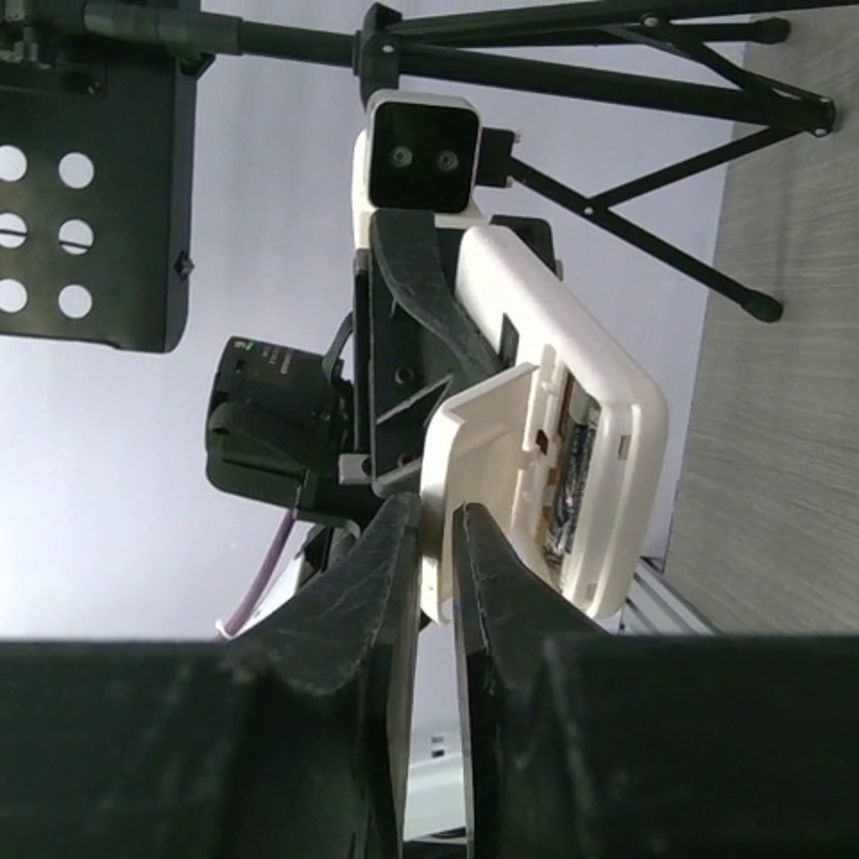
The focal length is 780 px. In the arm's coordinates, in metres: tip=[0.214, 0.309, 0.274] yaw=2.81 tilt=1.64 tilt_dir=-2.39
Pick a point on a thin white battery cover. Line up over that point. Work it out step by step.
Thin white battery cover: pixel (475, 457)
Where the gripper would land: (580, 538)
Gap right in the picture: about 0.012 m (measured parallel to the ground, though from here the point appears left of the landing spot)
Gap up in the picture: about 0.006 m
Picture right, in the arm's axes = (cos(yaw), sin(yaw)) = (cos(2.81), sin(2.81)) = (-0.946, 0.326)
Picture up, in the arm's axes = (-sin(yaw), cos(yaw)) = (-0.326, -0.946)
Move = gap right * picture right + gap up * picture up = 0.012 * (-0.946, 0.326) + 0.006 * (-0.326, -0.946) = (-0.013, -0.002) m
New position = tip + move = (0.214, 0.309) + (-0.013, -0.002) = (0.201, 0.307) m
Distance to move = sqrt((-0.013)^2 + (-0.002)^2) = 0.013 m
Lined up to begin with (within 0.02 m)? 0.013 < 0.02, so yes
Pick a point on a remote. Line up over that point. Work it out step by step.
Remote: pixel (611, 419)
Where the gripper would land: (580, 538)
Gap right in the picture: about 0.027 m
Gap up in the picture: about -0.004 m
Picture right, in the arm's axes = (cos(yaw), sin(yaw)) = (cos(2.81), sin(2.81)) = (-0.946, 0.326)
Picture up, in the arm's axes = (-sin(yaw), cos(yaw)) = (-0.326, -0.946)
Move = gap right * picture right + gap up * picture up = 0.027 * (-0.946, 0.326) + (-0.004) * (-0.326, -0.946) = (-0.024, 0.013) m
New position = tip + move = (0.214, 0.309) + (-0.024, 0.013) = (0.190, 0.322) m
Distance to move = sqrt((-0.024)^2 + 0.013^2) = 0.027 m
Lined up to begin with (within 0.02 m)? 0.027 >= 0.02, so no
